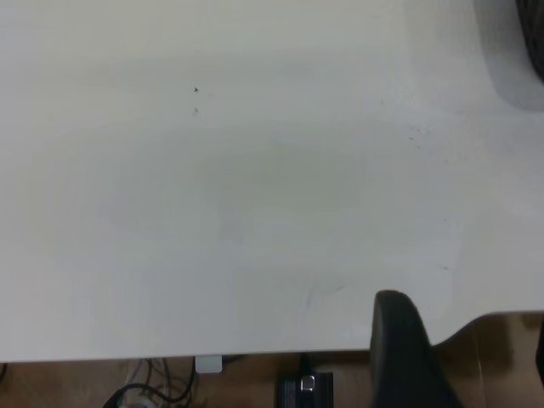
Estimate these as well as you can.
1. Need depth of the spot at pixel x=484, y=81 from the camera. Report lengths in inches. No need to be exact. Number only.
18
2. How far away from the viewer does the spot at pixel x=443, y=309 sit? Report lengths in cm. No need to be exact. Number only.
40
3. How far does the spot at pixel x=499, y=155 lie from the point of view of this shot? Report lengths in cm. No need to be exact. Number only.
44
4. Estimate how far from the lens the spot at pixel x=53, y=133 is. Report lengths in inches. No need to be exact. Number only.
18
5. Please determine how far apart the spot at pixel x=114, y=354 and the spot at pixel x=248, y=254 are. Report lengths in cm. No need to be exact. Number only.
13
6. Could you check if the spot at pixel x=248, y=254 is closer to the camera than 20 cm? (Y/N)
N
